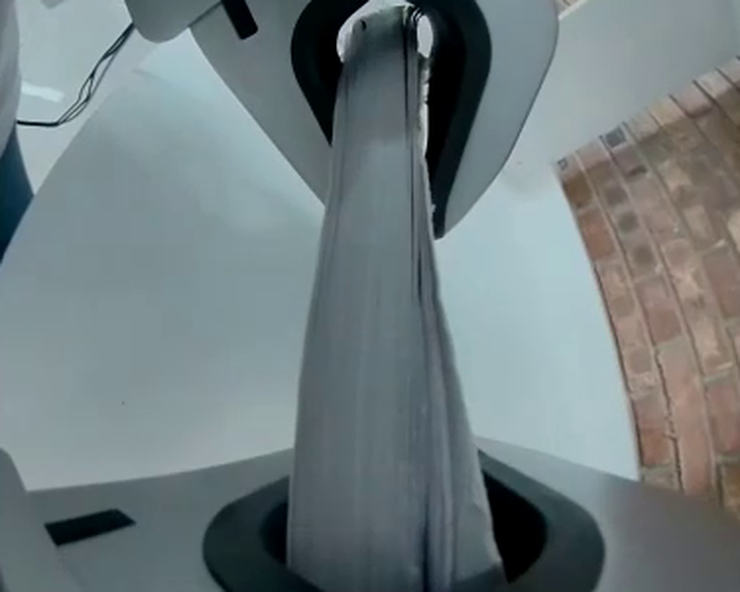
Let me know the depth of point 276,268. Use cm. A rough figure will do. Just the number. 18
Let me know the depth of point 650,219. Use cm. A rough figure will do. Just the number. 38
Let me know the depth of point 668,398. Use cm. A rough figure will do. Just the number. 31
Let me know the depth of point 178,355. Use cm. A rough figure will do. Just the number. 13
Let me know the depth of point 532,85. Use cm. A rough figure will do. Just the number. 6
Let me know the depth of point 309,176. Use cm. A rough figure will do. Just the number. 9
